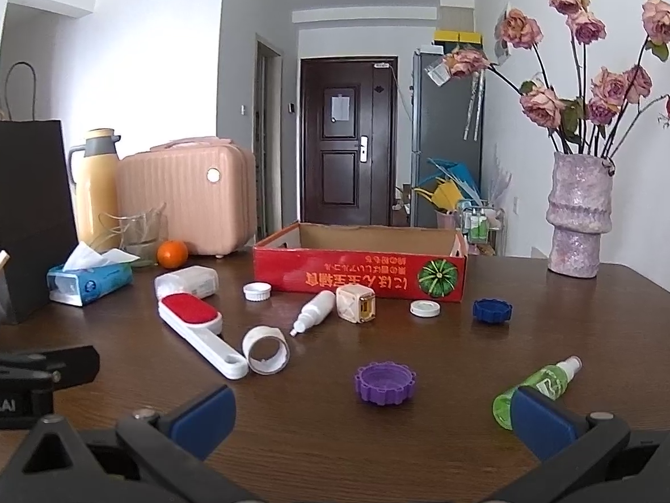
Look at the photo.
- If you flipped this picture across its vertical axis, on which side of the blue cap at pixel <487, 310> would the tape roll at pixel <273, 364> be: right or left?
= right
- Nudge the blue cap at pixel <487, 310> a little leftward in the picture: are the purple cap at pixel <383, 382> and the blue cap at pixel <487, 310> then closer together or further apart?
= closer together
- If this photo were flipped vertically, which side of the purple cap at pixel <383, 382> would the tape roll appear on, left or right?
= left
